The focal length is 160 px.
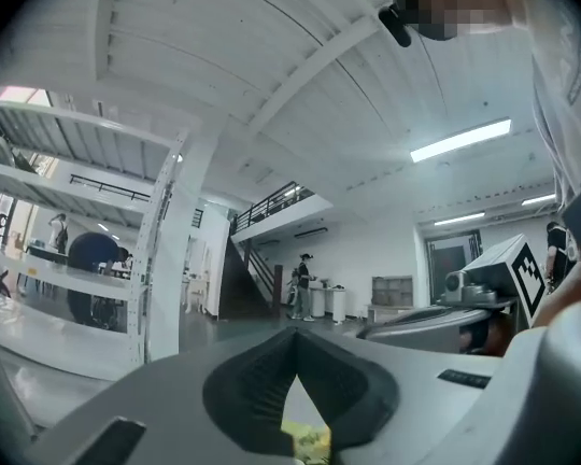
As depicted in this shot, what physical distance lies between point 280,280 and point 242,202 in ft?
17.491

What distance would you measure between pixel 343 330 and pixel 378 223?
8.124 feet

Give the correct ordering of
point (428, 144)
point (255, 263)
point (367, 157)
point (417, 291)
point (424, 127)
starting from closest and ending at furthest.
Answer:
1. point (428, 144)
2. point (424, 127)
3. point (367, 157)
4. point (417, 291)
5. point (255, 263)

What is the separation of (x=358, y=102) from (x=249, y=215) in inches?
232.97

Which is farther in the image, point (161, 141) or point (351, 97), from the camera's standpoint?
point (351, 97)

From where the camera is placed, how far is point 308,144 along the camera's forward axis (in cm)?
202.4

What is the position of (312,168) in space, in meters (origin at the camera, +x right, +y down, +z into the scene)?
(0.341, -1.015, 2.462)

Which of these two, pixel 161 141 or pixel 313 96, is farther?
pixel 313 96

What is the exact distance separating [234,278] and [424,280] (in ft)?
16.555

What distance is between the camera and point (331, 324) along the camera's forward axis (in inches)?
118.52

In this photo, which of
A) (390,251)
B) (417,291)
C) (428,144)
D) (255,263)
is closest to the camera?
(428,144)

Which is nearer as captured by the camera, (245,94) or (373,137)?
(245,94)

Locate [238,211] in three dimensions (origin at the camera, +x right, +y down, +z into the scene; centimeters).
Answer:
(-269.2, -109.5, 819.4)

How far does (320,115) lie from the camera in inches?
62.55

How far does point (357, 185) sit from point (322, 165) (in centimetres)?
84.2

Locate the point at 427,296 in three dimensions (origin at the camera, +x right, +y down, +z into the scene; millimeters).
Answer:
(4005, 1841, 3631)

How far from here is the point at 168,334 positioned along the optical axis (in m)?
0.905

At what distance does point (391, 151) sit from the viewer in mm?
1875

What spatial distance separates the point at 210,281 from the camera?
128.43 inches

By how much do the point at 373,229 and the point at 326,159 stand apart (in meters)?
2.150

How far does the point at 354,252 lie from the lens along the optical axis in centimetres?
373.8

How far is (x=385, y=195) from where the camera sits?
290.5 cm

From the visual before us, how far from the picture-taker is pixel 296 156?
2260mm
